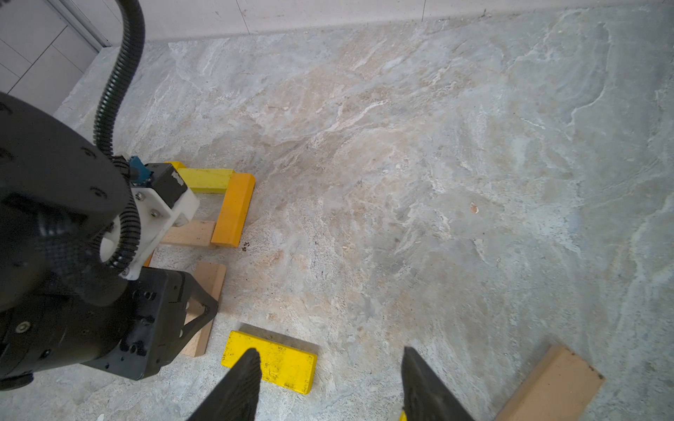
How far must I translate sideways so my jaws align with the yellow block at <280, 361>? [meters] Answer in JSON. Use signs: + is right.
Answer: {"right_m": -0.045}
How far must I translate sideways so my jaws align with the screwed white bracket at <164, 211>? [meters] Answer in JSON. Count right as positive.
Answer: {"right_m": -0.134}
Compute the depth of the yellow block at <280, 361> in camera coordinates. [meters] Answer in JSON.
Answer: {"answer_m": 0.225}
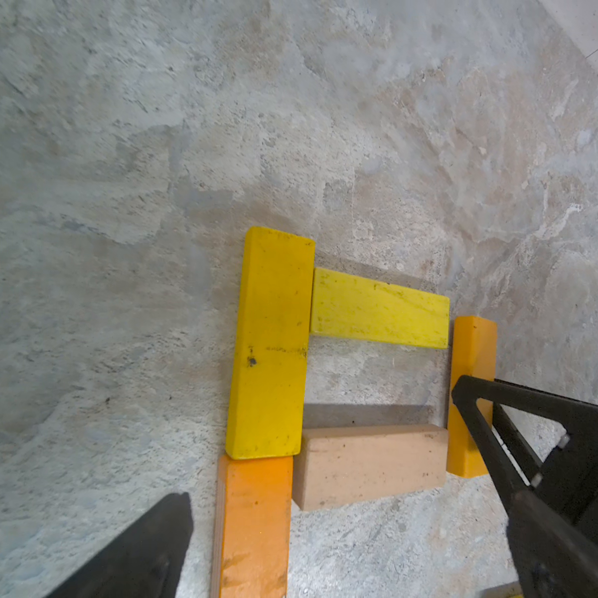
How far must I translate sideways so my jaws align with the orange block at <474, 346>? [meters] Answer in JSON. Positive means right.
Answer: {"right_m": 0.076}
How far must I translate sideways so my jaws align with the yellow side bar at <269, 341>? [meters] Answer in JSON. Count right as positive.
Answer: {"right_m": -0.033}
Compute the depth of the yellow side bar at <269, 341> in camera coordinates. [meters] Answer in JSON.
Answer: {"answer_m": 0.138}
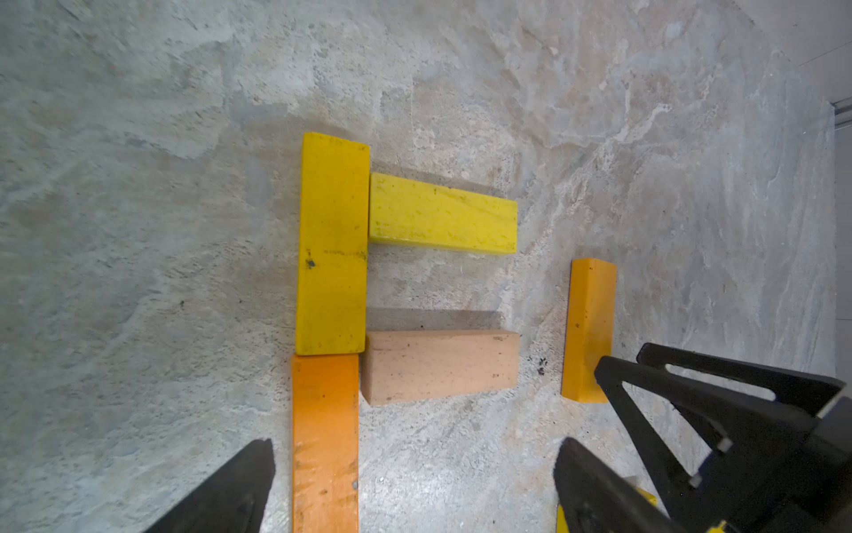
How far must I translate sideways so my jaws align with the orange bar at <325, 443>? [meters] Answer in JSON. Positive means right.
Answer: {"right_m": -0.038}
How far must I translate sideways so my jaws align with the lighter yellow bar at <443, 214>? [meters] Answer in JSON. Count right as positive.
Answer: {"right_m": 0.015}
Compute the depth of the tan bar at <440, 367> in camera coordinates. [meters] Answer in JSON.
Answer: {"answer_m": 0.147}
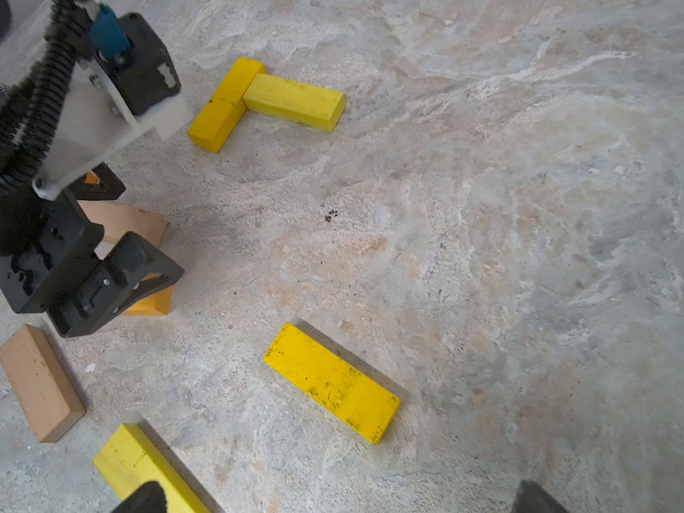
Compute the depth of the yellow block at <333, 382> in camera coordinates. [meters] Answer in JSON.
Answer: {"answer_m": 0.239}
